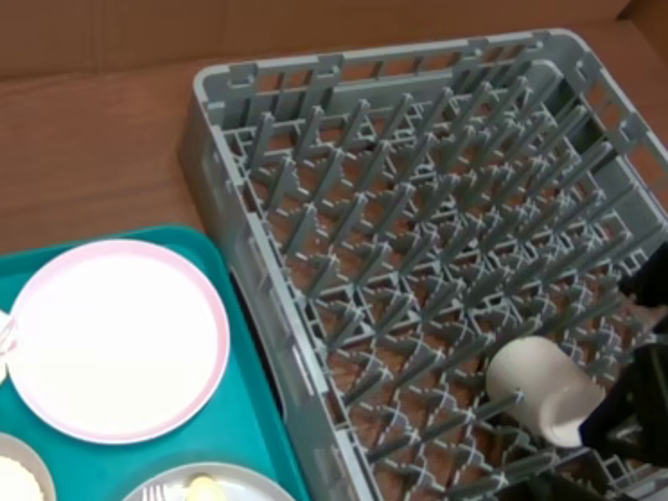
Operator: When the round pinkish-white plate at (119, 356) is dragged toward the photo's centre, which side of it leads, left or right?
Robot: right
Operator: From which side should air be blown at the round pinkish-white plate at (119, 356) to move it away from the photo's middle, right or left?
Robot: right
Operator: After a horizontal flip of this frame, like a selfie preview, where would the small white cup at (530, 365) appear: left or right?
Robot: left
